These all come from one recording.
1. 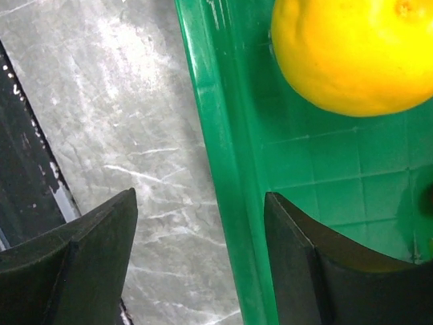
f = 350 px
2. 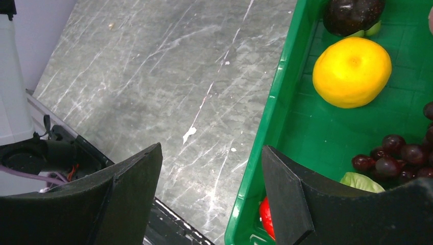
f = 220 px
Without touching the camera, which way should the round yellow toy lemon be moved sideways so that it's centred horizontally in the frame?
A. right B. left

B

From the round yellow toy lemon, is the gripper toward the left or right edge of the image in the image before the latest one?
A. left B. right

A

